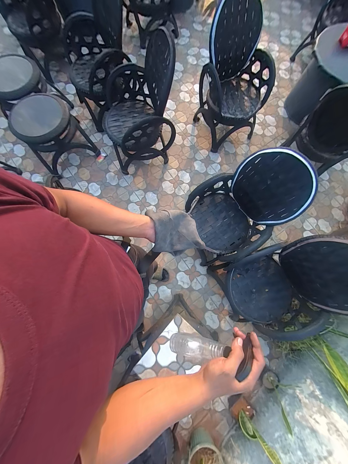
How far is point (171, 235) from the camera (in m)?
0.44
